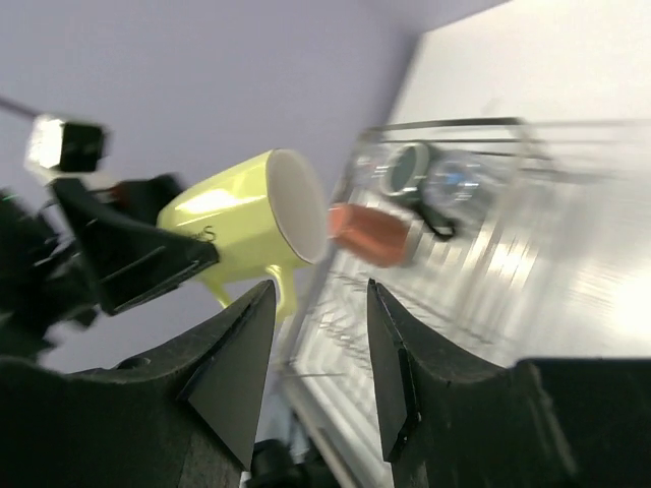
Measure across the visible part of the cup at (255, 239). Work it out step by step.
True size ≈ 10.8 cm
Edges: (200, 281), (321, 190)
Apparent size = √((321 − 200)² + (281 − 190)²) = 151 px
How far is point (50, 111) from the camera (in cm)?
57.6
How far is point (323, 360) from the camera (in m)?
0.715
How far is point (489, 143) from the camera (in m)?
0.536
